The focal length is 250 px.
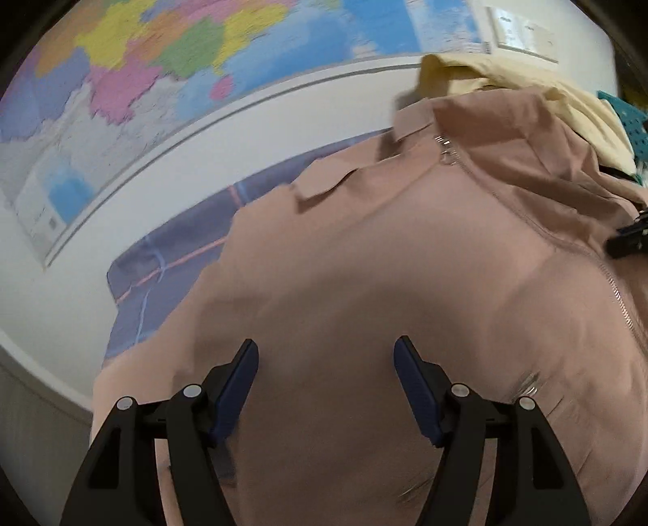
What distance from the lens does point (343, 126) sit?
288mm

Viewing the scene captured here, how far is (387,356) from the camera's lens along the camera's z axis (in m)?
0.12

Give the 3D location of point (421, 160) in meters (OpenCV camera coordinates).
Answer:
(0.085, -0.104, 0.192)

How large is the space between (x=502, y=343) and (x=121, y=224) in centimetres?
47.5

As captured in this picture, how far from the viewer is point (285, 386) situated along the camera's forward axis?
0.12 meters

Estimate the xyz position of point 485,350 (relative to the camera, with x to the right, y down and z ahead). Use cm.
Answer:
(8.2, 3.6, 10.5)

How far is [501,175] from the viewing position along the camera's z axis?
0.17 m

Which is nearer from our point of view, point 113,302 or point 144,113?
point 144,113

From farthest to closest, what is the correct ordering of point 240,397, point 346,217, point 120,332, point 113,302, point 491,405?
point 113,302
point 120,332
point 346,217
point 240,397
point 491,405

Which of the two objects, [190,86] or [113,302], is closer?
[190,86]

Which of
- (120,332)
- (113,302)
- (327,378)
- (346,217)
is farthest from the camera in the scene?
(113,302)

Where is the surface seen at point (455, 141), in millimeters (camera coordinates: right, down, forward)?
(123, -130, 189)

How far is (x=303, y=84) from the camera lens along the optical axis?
0.24 metres

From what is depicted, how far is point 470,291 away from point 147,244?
0.41 m

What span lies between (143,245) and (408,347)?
0.40 meters

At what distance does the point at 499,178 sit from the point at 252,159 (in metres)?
0.29

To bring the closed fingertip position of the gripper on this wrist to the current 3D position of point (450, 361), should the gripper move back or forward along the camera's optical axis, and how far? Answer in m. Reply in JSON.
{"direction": "back", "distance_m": 0.024}

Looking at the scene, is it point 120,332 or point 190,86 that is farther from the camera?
point 120,332

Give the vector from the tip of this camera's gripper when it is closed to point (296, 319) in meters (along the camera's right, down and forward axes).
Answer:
(-0.015, -0.013, 0.007)

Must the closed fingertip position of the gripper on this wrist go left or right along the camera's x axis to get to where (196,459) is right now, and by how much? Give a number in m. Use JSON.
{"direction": "left", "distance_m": 0.032}

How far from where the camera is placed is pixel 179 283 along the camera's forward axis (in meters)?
0.28

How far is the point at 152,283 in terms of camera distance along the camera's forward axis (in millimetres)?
309

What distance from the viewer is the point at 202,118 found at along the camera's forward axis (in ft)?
0.79

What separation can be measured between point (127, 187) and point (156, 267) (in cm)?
13.6

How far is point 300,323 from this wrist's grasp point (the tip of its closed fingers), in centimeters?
1.7

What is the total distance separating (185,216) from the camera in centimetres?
31.3

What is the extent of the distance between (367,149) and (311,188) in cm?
10.1
